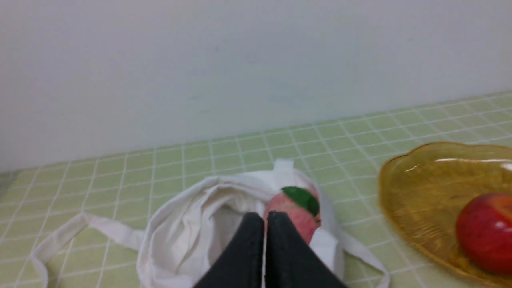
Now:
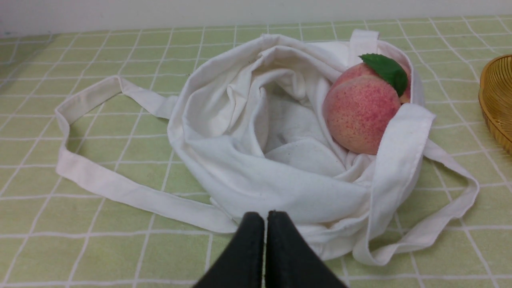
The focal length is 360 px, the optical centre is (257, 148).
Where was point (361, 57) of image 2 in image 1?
[282, 189]
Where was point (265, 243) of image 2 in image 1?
on the gripper
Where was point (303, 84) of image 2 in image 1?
[244, 201]
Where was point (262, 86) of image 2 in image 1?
[211, 216]
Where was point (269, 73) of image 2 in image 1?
[215, 202]
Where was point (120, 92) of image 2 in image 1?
[87, 225]
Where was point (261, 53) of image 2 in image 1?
[206, 190]
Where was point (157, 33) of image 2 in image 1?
[113, 158]
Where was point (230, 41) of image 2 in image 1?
[179, 159]
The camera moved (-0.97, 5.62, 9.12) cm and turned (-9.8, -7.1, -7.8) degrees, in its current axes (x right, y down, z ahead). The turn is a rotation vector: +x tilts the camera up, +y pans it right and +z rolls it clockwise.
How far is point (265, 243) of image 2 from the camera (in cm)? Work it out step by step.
In image 1: it moves with the camera, so can't triangulate
Estimated depth ≈ 10.3 cm
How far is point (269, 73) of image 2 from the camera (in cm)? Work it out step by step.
In image 1: (215, 202)
Lens distortion: small
Corrected for the turn = (215, 202) rotated by (9.8, 7.1, 7.8) degrees = (257, 137)
Parallax in y = 137 - 73 = 64 px
Pixels from centre = 137 - 148 = -11 px
Depth = (focal length × move down - pixels from centre × move ahead) / parallax = (360 × 5.62 - (-11) × 9.12) / 64 = (2023.2 - (-100.32)) / 64 = 2123.52 / 64 = 33.2 cm
